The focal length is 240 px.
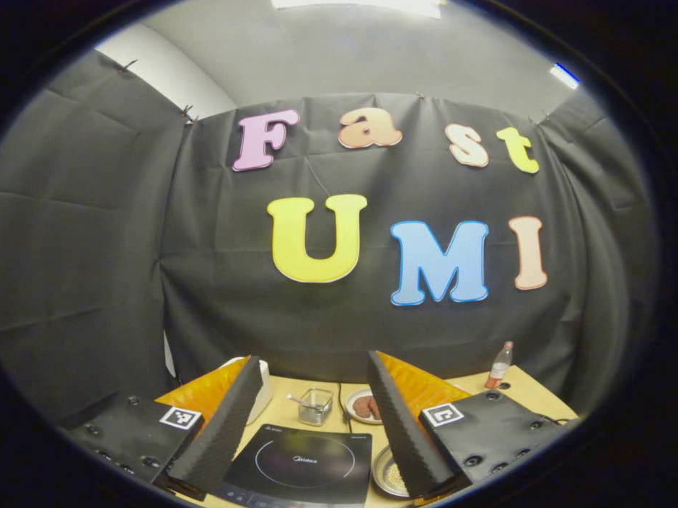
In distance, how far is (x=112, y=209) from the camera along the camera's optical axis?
20.49 inches

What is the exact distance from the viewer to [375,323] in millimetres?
778

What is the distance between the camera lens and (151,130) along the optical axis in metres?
0.665

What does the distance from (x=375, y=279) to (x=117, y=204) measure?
1.021 m

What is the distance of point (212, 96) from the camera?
1633 millimetres

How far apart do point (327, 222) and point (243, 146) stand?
570mm

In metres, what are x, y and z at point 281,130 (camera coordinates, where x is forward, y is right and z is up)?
(0.860, -0.234, 0.625)

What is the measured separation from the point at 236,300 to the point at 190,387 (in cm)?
77.8

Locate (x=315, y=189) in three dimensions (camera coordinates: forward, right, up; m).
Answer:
(0.799, -0.080, 0.266)

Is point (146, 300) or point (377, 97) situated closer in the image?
point (146, 300)

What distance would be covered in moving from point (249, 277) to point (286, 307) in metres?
0.184

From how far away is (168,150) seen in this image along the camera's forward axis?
0.782m

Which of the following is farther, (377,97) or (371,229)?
(377,97)

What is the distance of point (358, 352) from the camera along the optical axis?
0.785 metres

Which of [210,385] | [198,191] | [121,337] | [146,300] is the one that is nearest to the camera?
[210,385]

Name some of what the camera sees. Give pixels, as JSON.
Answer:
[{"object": "pot", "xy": [388, 473]}, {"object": "cooktop", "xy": [301, 465]}]

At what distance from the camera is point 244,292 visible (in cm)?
78.8

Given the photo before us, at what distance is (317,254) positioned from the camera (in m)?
0.786
